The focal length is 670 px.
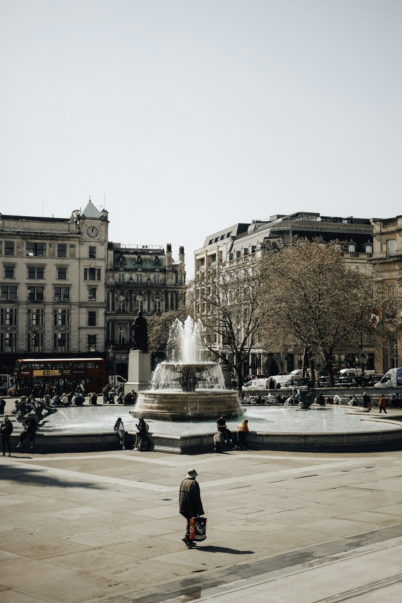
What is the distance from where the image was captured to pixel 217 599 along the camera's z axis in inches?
363

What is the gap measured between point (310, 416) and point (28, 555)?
2512 centimetres

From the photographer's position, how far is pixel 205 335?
203 feet

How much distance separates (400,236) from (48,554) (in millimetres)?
67700

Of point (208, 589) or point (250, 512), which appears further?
point (250, 512)

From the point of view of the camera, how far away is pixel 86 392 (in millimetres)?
61750

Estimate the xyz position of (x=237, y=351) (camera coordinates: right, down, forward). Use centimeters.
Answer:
(310, 426, 5734)

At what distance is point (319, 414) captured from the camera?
35.9 metres

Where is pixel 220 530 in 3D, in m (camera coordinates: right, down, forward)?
(0.37, 4.43, 13.05)

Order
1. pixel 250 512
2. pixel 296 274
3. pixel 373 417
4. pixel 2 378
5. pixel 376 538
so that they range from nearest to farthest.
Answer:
pixel 376 538 < pixel 250 512 < pixel 373 417 < pixel 296 274 < pixel 2 378

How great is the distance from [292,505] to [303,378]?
44.6m

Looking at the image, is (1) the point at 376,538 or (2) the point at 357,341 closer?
(1) the point at 376,538

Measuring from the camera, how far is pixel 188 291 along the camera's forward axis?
210ft

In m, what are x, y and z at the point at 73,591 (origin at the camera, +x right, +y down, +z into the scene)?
(-1.82, 4.13, 9.59)

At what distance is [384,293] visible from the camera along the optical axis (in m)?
63.8

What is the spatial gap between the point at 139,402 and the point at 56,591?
23157 millimetres

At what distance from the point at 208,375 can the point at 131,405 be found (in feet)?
38.8

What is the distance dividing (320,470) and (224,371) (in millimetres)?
34465

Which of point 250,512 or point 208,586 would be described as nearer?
point 208,586

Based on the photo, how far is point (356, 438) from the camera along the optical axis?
23.6 metres

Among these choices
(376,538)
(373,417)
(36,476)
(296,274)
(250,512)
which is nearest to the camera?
(376,538)

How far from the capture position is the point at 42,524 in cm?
1341

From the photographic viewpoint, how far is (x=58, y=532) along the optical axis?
12797mm
